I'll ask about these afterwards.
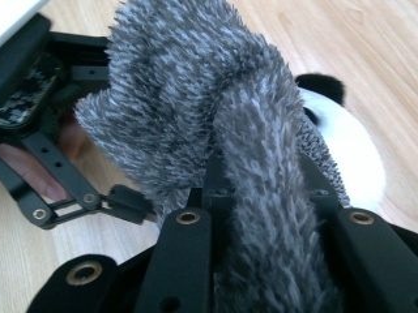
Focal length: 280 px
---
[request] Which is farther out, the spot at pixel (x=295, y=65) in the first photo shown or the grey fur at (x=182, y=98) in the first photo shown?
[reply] the spot at pixel (x=295, y=65) in the first photo shown
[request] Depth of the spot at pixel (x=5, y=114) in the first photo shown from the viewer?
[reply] 14.8 cm
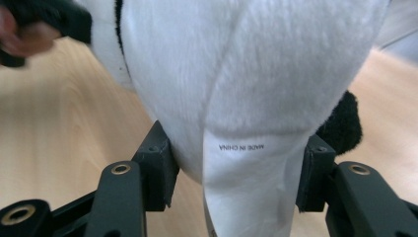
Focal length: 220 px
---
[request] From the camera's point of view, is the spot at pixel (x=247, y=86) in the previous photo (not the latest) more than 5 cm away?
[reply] yes
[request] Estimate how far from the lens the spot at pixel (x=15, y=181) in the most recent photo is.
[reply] 22.1 cm
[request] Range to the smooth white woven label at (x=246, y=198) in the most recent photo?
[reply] 7.3 cm
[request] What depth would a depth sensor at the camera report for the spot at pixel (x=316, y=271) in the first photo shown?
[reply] 6.5 cm
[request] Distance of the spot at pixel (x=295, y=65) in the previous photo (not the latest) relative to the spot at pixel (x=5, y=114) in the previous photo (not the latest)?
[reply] 21.1 cm
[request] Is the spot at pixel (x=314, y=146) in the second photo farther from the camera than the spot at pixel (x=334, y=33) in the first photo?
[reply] no
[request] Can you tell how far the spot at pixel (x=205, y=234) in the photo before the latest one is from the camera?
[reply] 6.6 cm
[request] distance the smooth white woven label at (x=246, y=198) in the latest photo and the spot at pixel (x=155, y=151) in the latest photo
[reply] 3.5 cm
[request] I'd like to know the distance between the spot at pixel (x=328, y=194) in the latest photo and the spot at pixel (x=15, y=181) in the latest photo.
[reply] 28.6 cm
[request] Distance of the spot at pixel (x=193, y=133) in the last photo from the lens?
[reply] 7.1 cm
